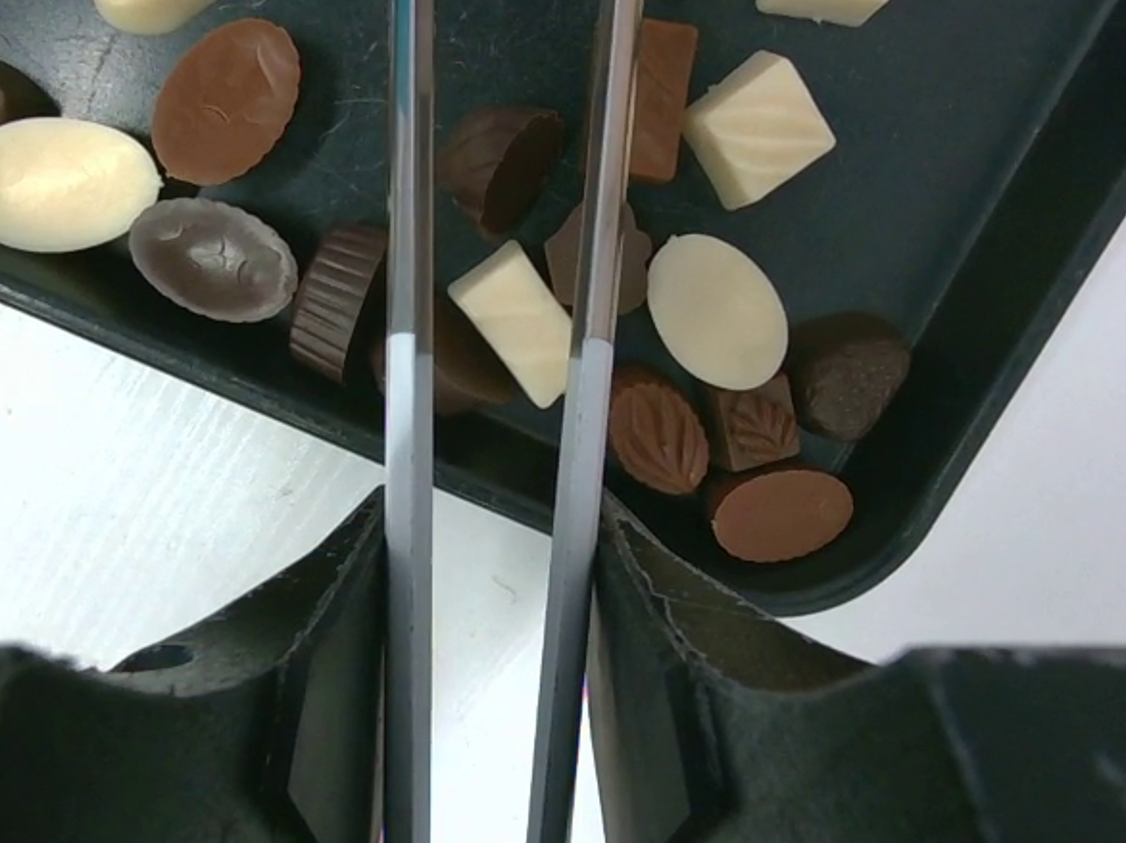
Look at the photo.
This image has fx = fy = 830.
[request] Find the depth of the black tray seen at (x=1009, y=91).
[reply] 20.0 centimeters.
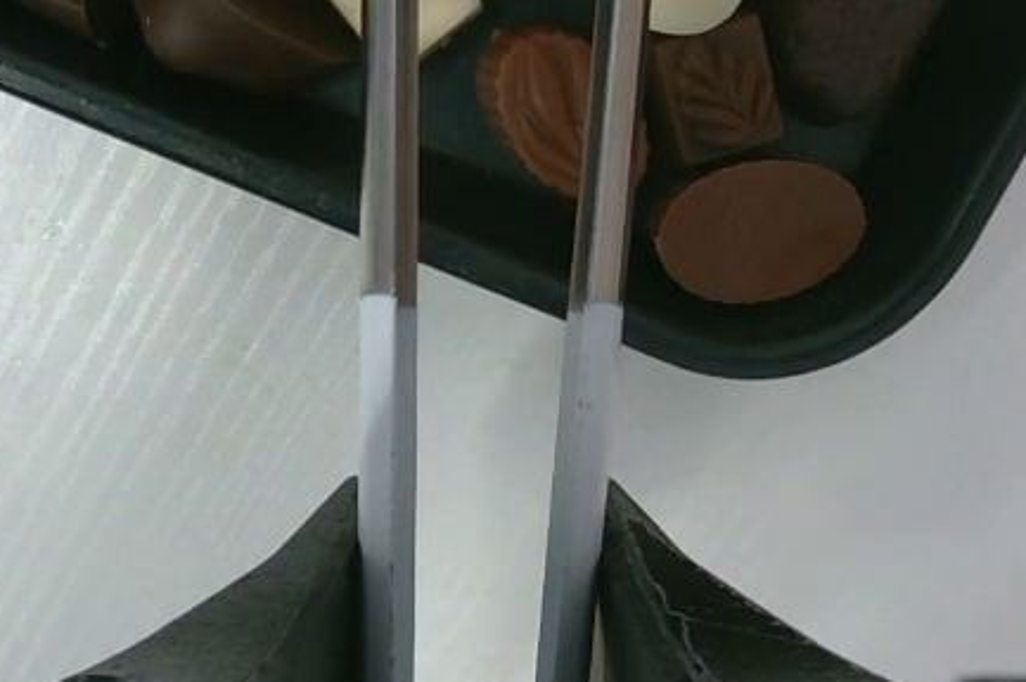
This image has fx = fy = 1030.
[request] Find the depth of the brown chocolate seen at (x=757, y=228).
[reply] 17.3 centimeters.
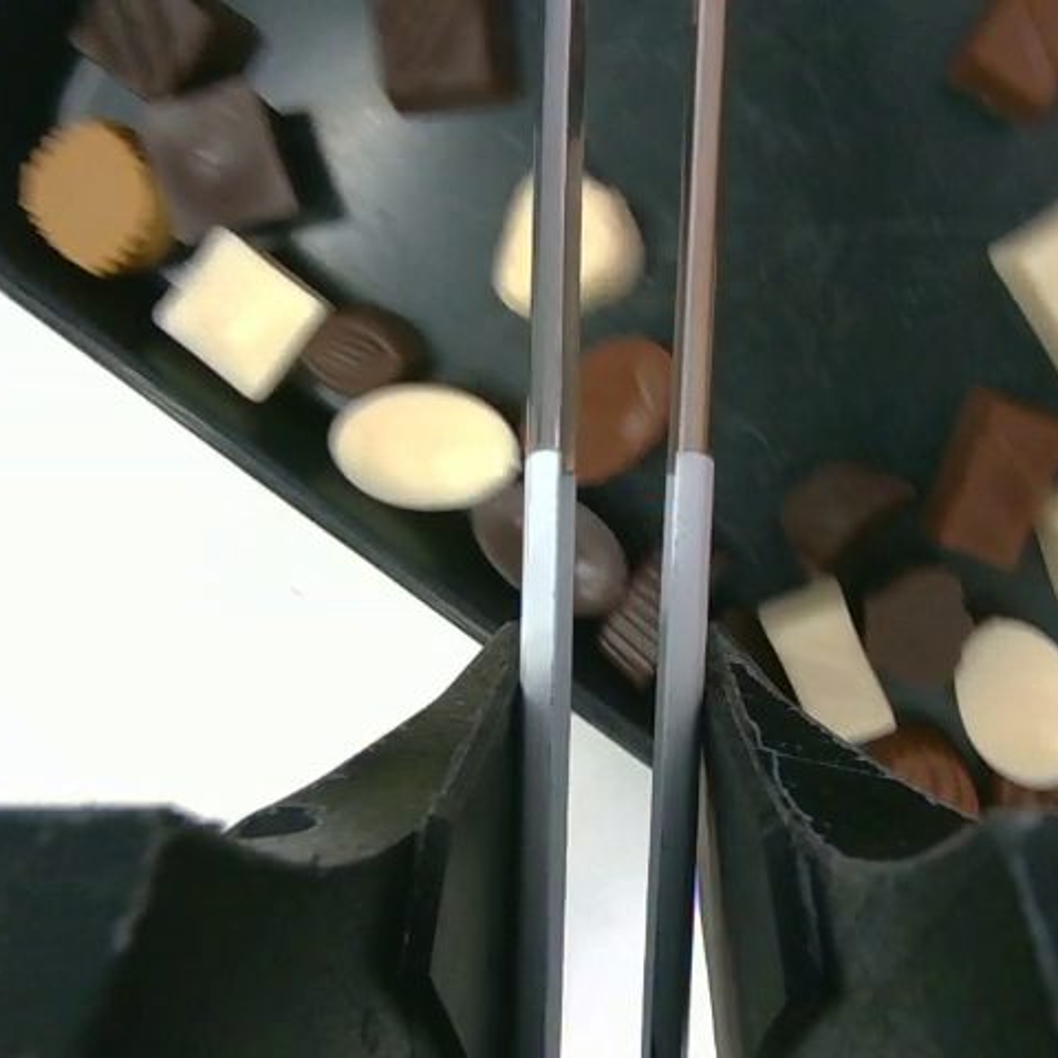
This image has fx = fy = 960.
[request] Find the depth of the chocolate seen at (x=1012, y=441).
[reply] 20.2 centimeters.
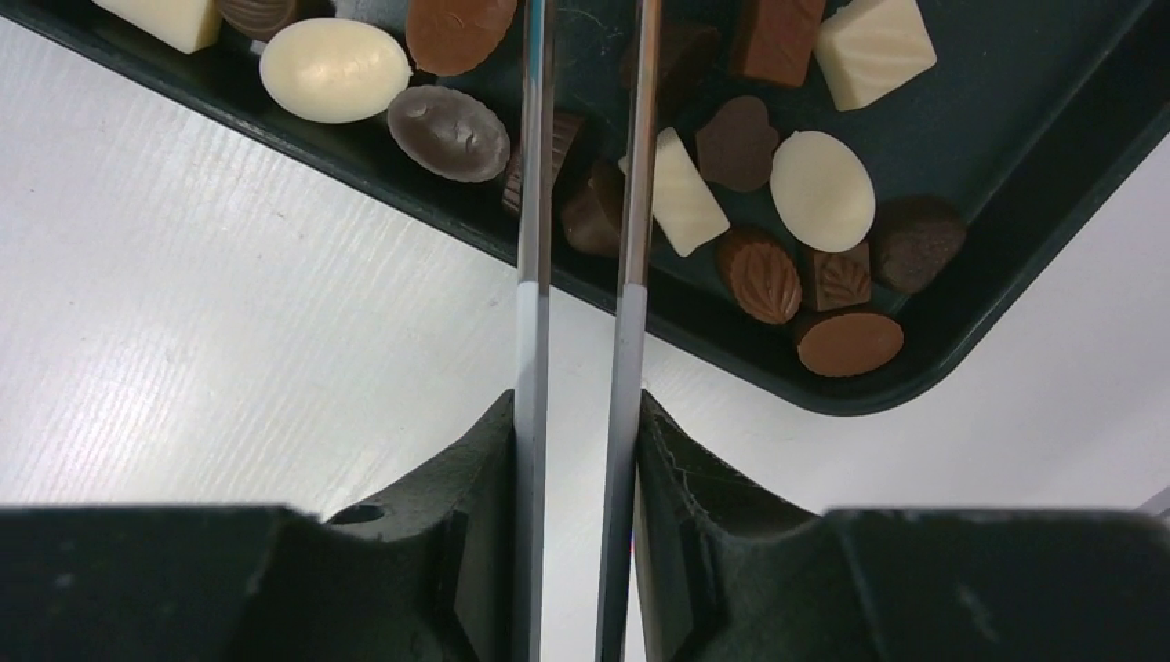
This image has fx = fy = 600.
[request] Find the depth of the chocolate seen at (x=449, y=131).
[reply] 17.2 centimeters.
